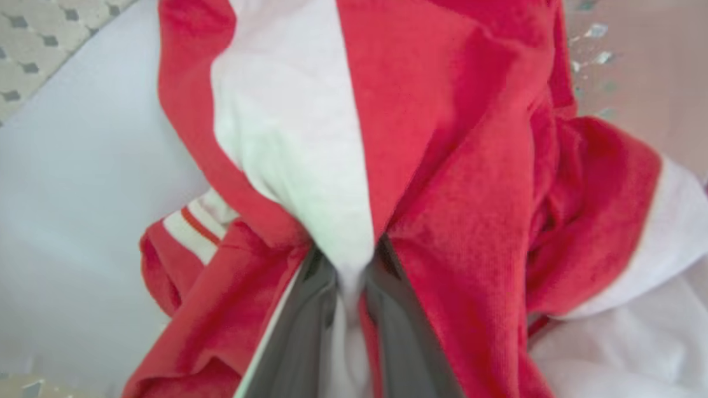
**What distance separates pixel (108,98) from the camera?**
12.7 cm

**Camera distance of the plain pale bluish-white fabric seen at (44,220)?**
11.9 cm

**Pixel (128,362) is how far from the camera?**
13.4 cm

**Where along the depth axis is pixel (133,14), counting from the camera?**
12.9 cm

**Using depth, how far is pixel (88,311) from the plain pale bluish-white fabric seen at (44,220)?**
4.2 cm

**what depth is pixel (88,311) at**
12.7 cm

